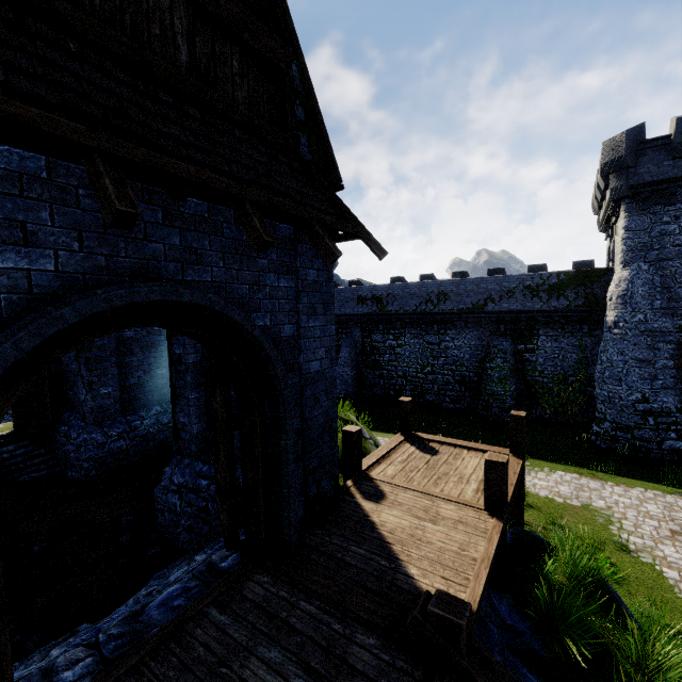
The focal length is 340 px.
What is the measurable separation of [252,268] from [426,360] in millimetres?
25642

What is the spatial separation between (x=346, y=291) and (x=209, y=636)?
2921 centimetres

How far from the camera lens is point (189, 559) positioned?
597 centimetres

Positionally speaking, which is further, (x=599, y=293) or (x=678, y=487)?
(x=599, y=293)

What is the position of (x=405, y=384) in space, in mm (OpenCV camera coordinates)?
(5651, 3783, 29891)

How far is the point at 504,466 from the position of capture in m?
5.80

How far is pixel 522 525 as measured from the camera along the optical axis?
8.50m

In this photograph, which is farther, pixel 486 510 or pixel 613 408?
pixel 613 408

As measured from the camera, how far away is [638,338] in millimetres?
18047

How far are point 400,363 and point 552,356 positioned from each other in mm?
11449

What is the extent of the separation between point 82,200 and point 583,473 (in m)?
19.9

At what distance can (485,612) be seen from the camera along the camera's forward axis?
17.2ft

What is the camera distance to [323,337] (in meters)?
5.81

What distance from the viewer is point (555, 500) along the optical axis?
44.3ft

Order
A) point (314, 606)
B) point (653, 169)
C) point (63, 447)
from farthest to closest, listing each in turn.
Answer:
point (653, 169) → point (63, 447) → point (314, 606)

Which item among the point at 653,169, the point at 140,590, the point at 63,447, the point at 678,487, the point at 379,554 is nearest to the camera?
the point at 379,554

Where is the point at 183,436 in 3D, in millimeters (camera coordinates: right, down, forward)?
(-3405, 2066, 7387)

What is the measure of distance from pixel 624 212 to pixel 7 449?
95.0 feet

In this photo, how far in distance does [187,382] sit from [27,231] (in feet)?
16.0

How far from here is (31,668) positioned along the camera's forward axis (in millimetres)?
3857

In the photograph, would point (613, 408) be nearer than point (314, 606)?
No

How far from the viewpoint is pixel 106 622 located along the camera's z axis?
4.48m

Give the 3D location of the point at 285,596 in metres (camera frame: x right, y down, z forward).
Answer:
(-0.71, 3.25, 4.34)
